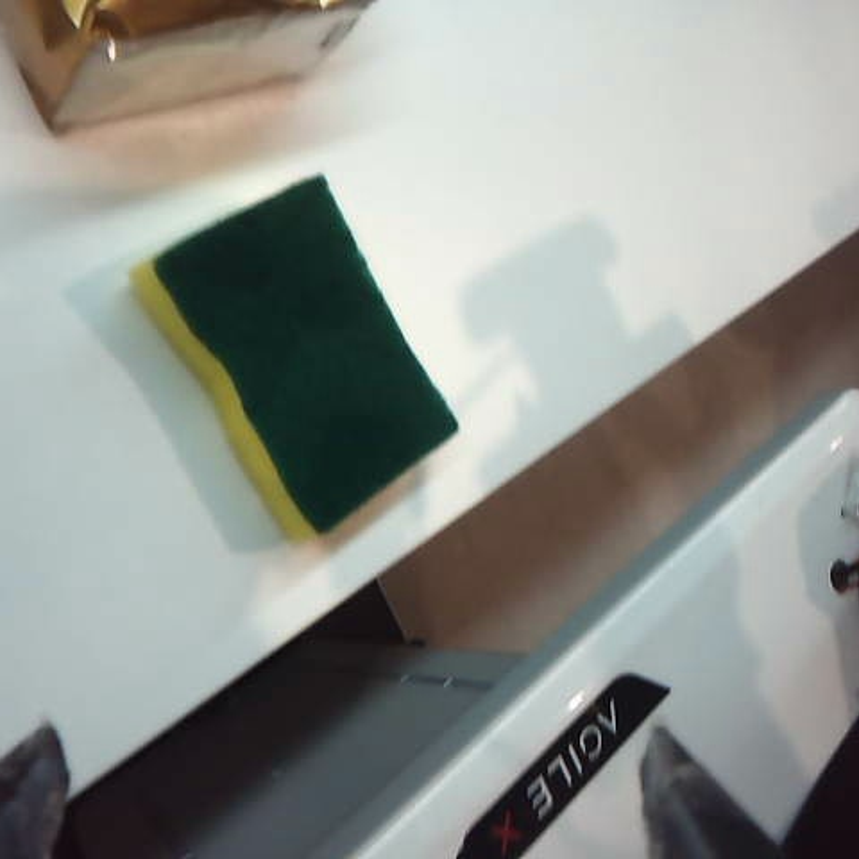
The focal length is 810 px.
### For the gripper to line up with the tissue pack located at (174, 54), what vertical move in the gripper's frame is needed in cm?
6.0 cm up

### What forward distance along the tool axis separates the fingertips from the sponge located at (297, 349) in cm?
18.2 cm

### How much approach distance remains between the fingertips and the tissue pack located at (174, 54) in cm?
19.5 cm

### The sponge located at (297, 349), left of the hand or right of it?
Left

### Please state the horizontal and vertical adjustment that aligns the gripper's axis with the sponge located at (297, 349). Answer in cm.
3.6 cm left, then 2.7 cm down

